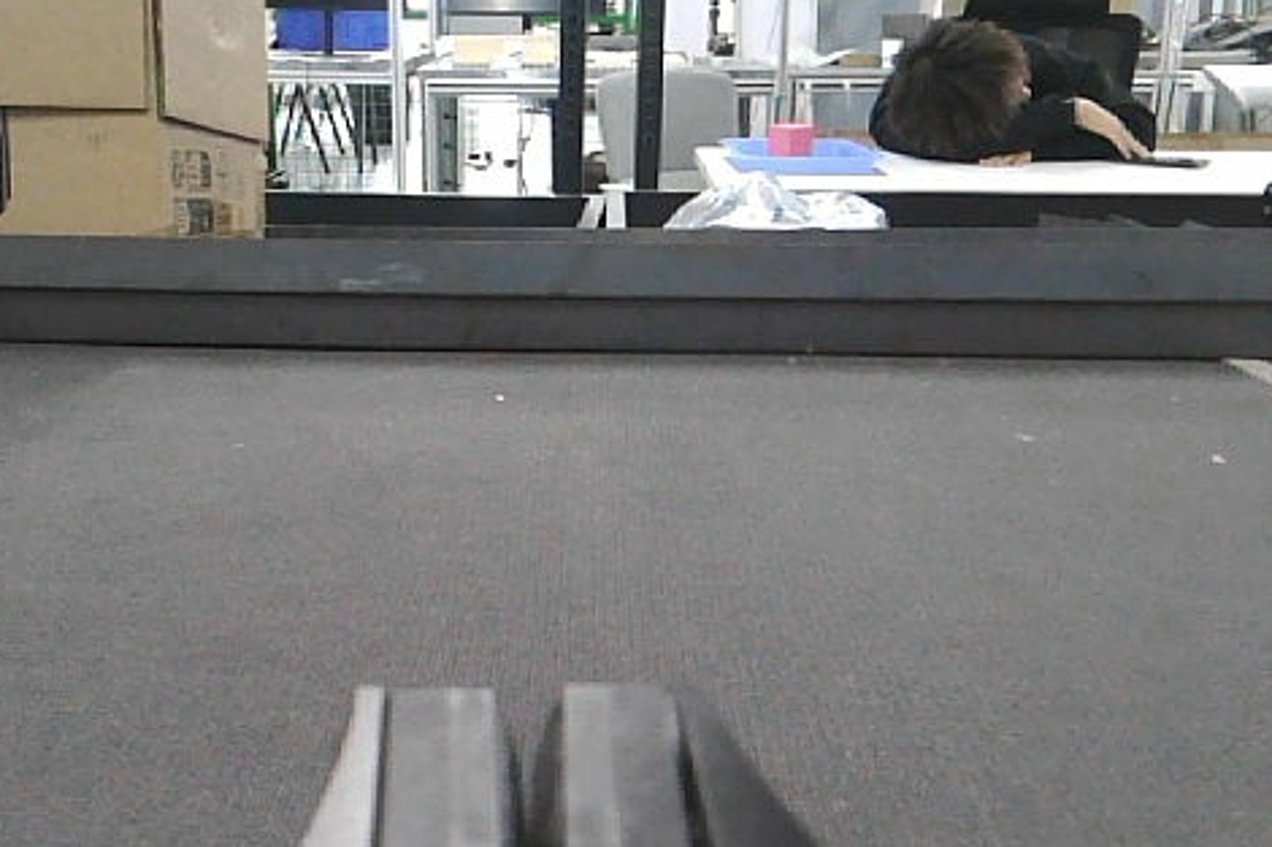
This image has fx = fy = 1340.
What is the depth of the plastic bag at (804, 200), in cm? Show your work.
Real size ~ 20.9 cm
Edge pixels: (688, 200), (870, 200)
Apparent size = 870 - 688 = 182 px
Distance = focal length * real size / apparent size = 1340 * 20.9 / 182 = 153.9 cm
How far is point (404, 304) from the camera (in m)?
0.906
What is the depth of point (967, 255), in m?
0.868
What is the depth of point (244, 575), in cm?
57.2
